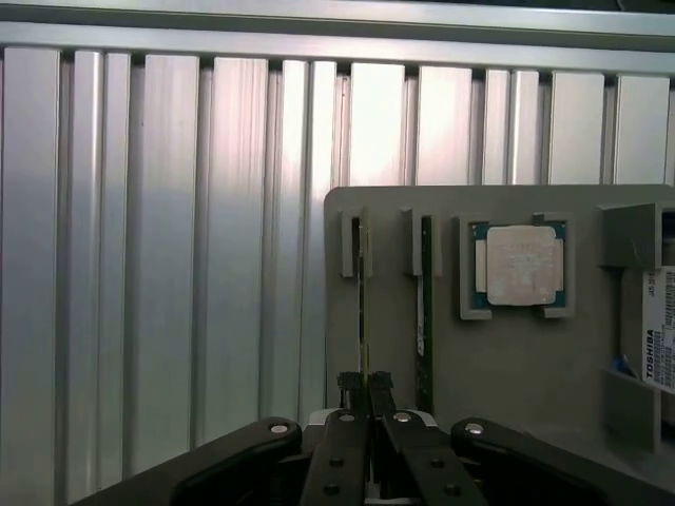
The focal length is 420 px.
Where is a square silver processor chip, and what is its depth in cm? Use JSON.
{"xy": [523, 253], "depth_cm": 22.4}
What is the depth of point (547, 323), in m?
0.238
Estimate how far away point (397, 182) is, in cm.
24.2
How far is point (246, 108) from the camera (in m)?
0.241
